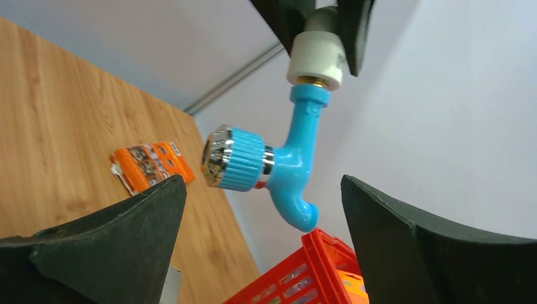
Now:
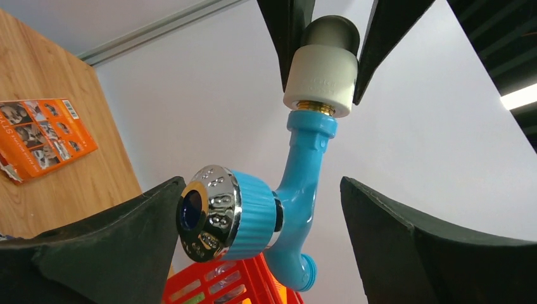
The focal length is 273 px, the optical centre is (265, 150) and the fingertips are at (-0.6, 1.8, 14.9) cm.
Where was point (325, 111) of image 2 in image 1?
[318, 83]
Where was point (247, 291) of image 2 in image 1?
[318, 294]
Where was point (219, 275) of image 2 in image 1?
[293, 280]
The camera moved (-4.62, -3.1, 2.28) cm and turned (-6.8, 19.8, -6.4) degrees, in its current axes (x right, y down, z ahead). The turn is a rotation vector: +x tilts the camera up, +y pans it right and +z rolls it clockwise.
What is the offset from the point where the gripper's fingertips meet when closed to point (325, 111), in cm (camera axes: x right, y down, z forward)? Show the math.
Match in image 1: (318, 83)
Lens distortion: small
With the camera's turn undone = (318, 83) rotated by (6.8, -19.8, 6.4) degrees = (232, 49)
Disparity in x = 232 − 325 = -93 px
Pixels from centre = 232 − 265 = -33 px
Depth = (focal length × move right − pixels from centre × move ahead) / disparity = (273 × (-4.62) − (-33) × 2.28) / (-93) = (-1261.26 − (-75.24)) / (-93) = -1186.02 / (-93) = 12.8 cm
Right of the camera = (x − centre x) × depth / focal length = (325 − 265) × 12.8 / 273 = 2.8 cm
Down from the camera = (y − centre y) × depth / focal length = (111 − 150) × 12.8 / 273 = -1.8 cm
Offset = (right, down, depth) − fingertips = (2.8, -1.8, 12.8) − (-0.6, 1.8, 14.9) = (3.4, -3.6, -2.1) cm
Between the fingers? no
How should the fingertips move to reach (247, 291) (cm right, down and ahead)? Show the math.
Match in image 1: (318, 294)
Lens distortion: small
With the camera's turn undone = (318, 294) rotated by (6.8, -19.8, 6.4) degrees = (209, 255)
Disparity in x = 209 − 247 = -38 px
Pixels from centre = 209 − 265 = -56 px
Depth = (focal length × move right − pixels from centre × move ahead) / disparity = (273 × (-4.62) − (-56) × 2.28) / (-38) = (-1261.26 − (-127.68)) / (-38) = -1133.58 / (-38) = 29.8 cm
Right of the camera = (x − centre x) × depth / focal length = (247 − 265) × 29.8 / 273 = -2.0 cm
Down from the camera = (y − centre y) × depth / focal length = (291 − 150) × 29.8 / 273 = 15.4 cm
Offset = (right, down, depth) − fingertips = (-2.0, 15.4, 29.8) − (-0.6, 1.8, 14.9) = (-1.4, 13.6, 14.9) cm
Between the fingers? no
